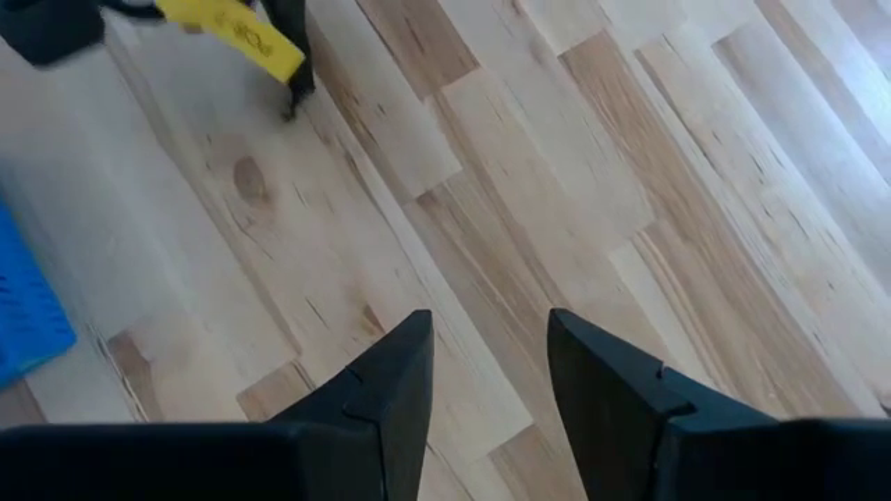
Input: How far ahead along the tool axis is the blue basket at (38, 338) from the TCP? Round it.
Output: 9 cm
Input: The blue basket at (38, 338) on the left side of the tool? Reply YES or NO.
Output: YES
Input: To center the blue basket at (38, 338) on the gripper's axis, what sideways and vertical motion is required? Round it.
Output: 21 cm to the left; 6 cm down
